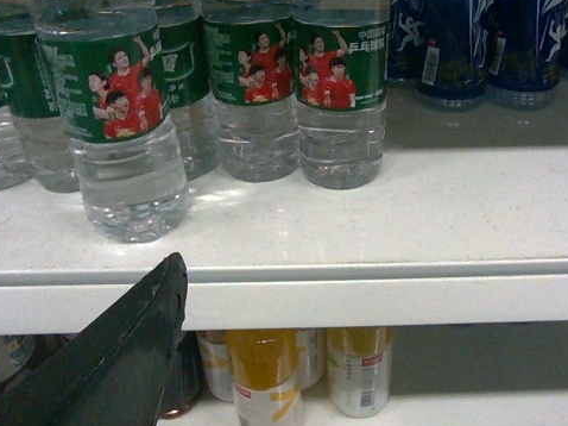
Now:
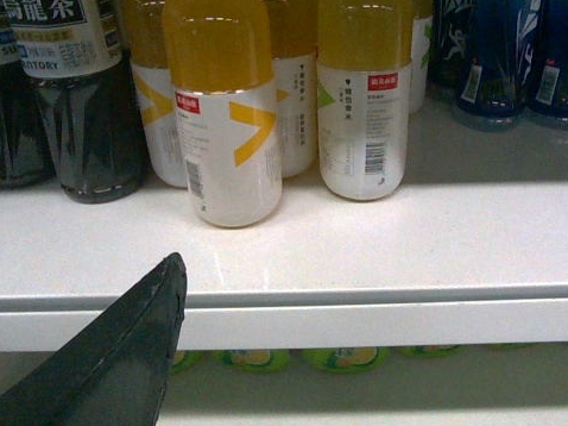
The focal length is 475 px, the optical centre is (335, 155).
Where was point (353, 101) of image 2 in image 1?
[351, 368]
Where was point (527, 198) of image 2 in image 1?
[478, 414]
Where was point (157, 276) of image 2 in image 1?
on the gripper
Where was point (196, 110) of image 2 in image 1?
[245, 395]
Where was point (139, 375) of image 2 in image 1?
on the gripper
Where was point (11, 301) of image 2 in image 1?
out of view
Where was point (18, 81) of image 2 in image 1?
hidden
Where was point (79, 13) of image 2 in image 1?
hidden
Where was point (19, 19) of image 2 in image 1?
hidden
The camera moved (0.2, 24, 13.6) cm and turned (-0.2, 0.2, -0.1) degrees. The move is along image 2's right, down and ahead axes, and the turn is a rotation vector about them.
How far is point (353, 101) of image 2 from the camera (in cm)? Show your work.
In image 1: (351, 368)
Lens distortion: small
With the camera's turn undone = (351, 368) rotated by (0.2, -0.2, 0.1) degrees = (349, 366)
Shift in y = 366 - 101 = 265 px
Pixels from centre = 366 - 155 = 211 px
Depth = (focal length * move down - pixels from centre * move ahead) / shift = (475 * 24 - 211 * 13.6) / 265 = (11400 - 2869.6) / 265 = 8530.4 / 265 = 32.2 cm
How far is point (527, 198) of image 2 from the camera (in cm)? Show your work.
In image 1: (478, 414)
Lens distortion: small
With the camera's turn undone = (478, 414) rotated by (0.2, -0.2, 0.1) degrees = (475, 412)
Shift in y = 412 - 198 = 214 px
Pixels from centre = 412 - 155 = 257 px
Depth = (focal length * move down - pixels from centre * move ahead) / shift = (475 * 24 - 257 * 13.6) / 214 = (11400 - 3495.2) / 214 = 7904.8 / 214 = 36.9 cm
